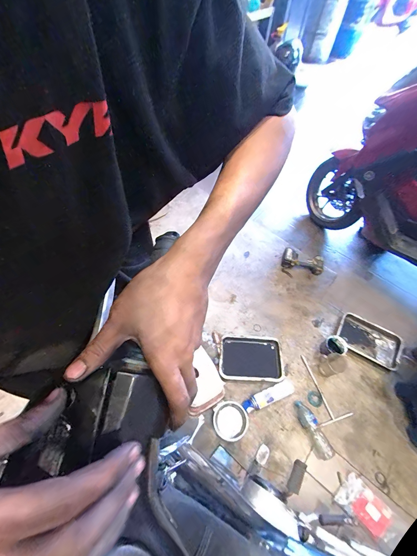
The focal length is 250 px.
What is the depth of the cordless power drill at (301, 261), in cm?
151.3
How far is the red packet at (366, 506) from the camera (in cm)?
97.8
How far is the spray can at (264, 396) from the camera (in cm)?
115.9
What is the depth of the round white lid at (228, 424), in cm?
110.4
